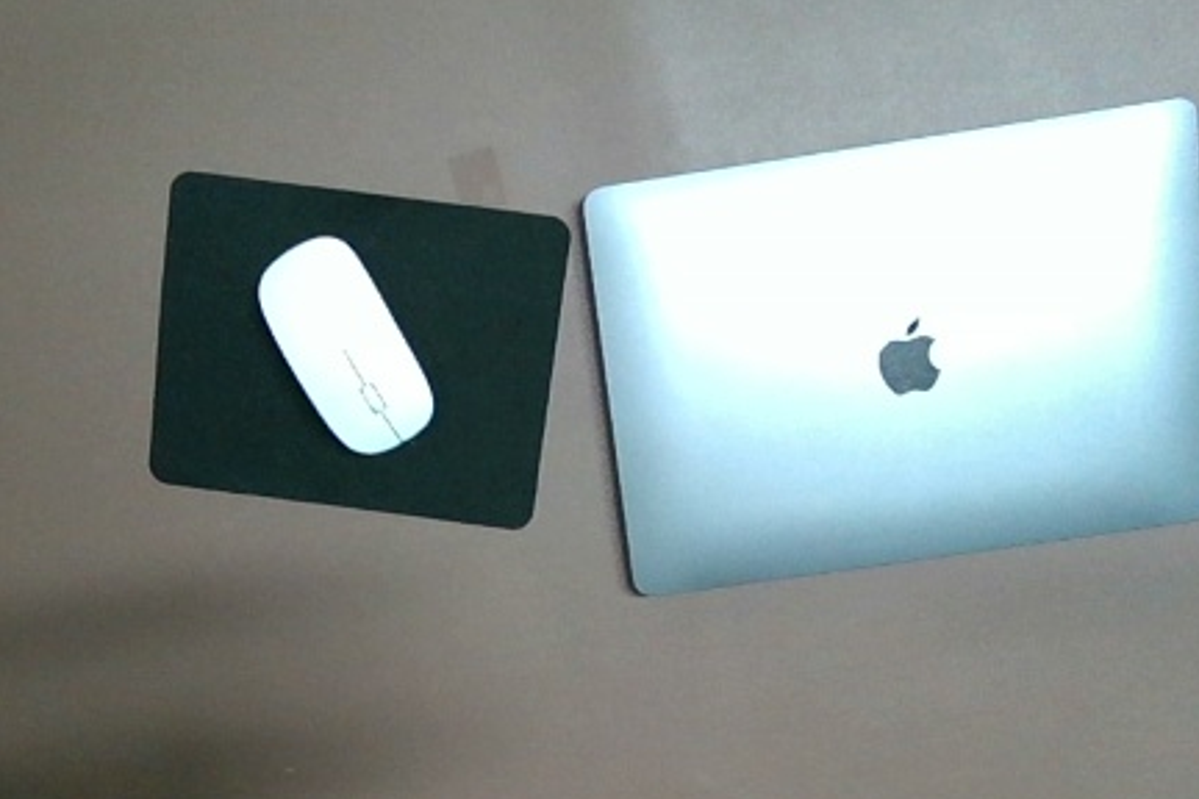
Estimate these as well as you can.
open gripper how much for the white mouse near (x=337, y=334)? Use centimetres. 5.7 centimetres
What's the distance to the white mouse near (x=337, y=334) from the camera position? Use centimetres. 53.8 centimetres
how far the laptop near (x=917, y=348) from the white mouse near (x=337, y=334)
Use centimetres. 29.3 centimetres
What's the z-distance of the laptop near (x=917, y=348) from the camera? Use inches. 21.4 inches
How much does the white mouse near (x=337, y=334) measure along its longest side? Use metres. 0.113 metres
